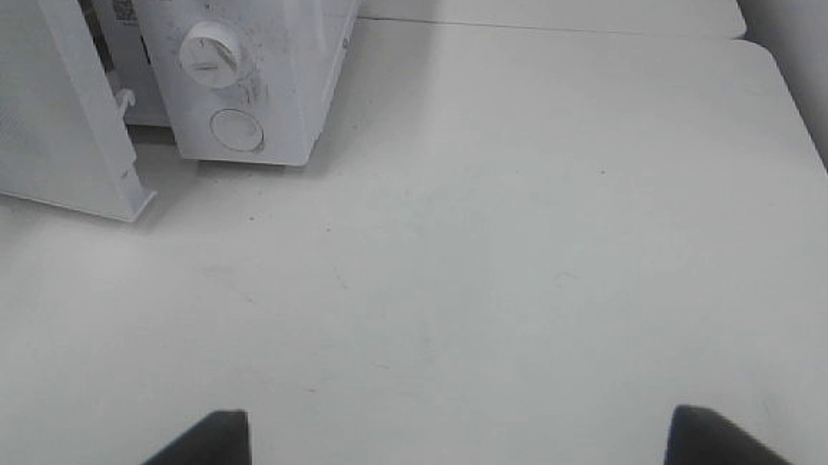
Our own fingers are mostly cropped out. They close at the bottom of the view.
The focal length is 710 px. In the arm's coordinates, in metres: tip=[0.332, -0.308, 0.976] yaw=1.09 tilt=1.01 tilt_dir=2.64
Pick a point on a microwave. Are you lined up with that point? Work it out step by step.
Microwave: pixel (288, 45)
Spot straight below the gripper: below the picture
Offset right in the picture ≈ -0.094 m
Offset up in the picture ≈ 0.341 m
Picture right, in the arm's axes = (cos(yaw), sin(yaw)) = (cos(1.09), sin(1.09)) = (0.462, 0.887)
Picture up, in the arm's axes = (-sin(yaw), cos(yaw)) = (-0.887, 0.462)
Move = offset right · picture right + offset up · picture up = -0.094 · (0.462, 0.887) + 0.341 · (-0.887, 0.462) = (-0.346, 0.074) m
New position = tip + move = (0.332, -0.308) + (-0.346, 0.074) = (-0.014, -0.234) m
Distance to move = √((-0.346)² + 0.074²) = 0.354 m
Lined up (within 0.02 m)? 0.354 ≥ 0.02, so no
